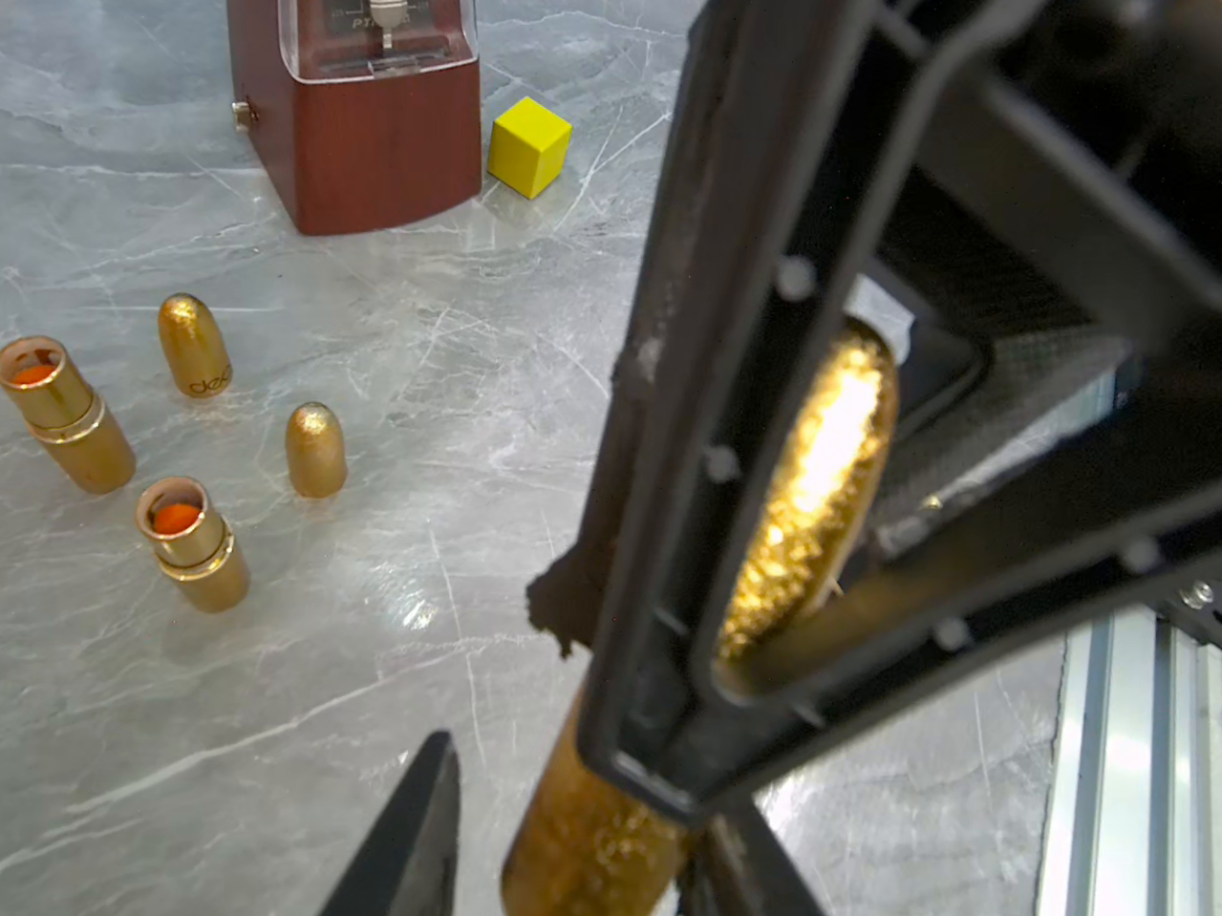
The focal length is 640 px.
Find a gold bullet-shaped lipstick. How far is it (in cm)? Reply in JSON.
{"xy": [72, 422], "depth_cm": 18.3}
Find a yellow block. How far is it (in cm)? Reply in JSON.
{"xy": [530, 132], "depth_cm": 31.7}
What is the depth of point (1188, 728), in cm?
27.6
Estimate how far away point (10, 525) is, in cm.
20.2
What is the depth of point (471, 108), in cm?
28.8
